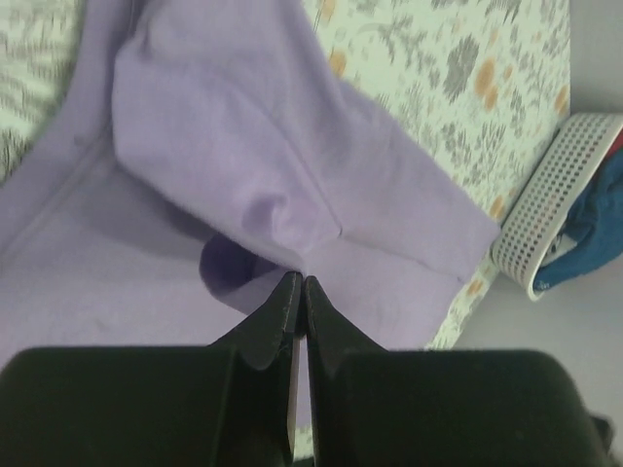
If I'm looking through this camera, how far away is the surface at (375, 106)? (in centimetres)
Approximately 30.4 centimetres.
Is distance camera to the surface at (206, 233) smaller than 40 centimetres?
Yep.
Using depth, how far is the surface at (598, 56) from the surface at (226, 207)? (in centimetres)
Around 66.0 centimetres.
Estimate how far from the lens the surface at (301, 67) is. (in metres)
Roughly 0.228 metres from the viewpoint.
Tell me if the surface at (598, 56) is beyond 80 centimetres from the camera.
Nope.
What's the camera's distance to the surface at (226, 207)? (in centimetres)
Roughly 22.9 centimetres.
